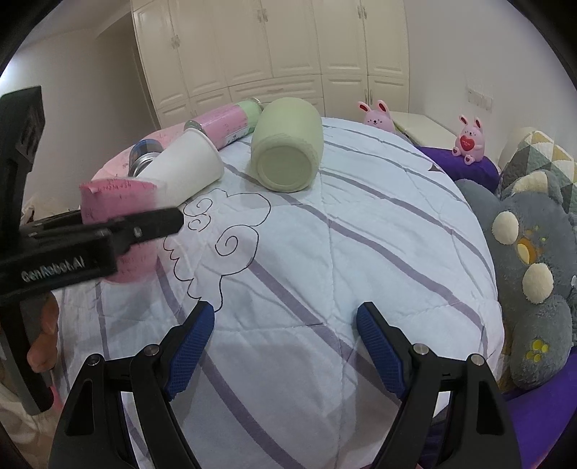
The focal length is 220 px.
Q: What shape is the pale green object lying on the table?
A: It is shaped like a cylinder.
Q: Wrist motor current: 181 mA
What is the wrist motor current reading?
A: The wrist motor current is 181 mA.
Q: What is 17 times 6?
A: It is 102.
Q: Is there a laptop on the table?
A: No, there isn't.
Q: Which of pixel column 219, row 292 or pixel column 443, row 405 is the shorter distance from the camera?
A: Pixel column 443, row 405
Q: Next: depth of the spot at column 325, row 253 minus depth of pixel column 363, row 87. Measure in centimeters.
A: -127.8 centimetres
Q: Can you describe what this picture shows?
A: A gripper camera looks over a white surface with grey stripes and swirls, where several bottles and cans lie, with pale cupboards behind and a grey plush toy on the right.
